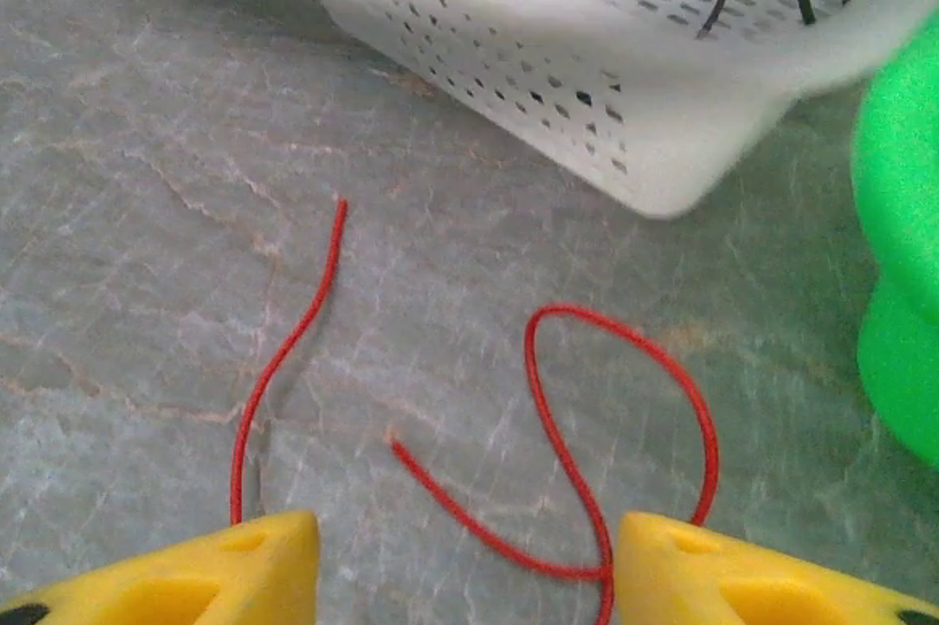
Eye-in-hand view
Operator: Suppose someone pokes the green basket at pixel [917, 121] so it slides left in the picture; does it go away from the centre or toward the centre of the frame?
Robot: toward the centre
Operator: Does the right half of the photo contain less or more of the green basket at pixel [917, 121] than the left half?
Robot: more
